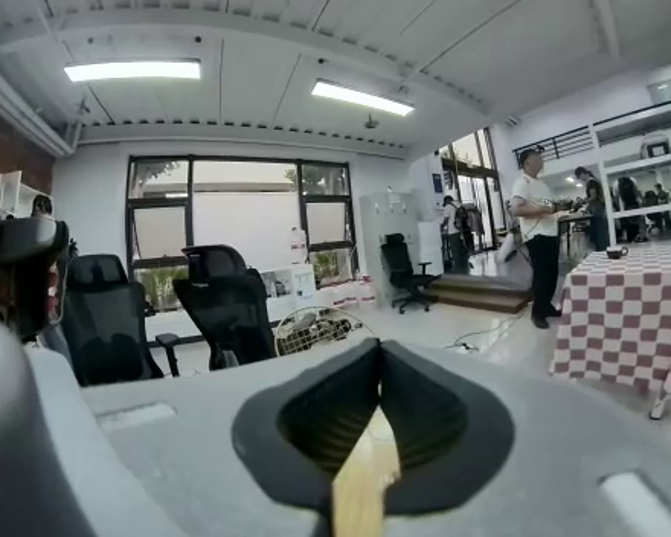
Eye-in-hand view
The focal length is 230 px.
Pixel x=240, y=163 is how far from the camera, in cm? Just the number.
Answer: 362.5
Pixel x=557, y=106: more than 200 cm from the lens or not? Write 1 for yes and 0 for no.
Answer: 1
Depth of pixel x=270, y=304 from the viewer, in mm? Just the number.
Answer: 3672
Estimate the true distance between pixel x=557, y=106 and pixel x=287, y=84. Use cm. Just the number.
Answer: 811.3
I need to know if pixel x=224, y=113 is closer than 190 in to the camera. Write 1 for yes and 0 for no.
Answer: 1
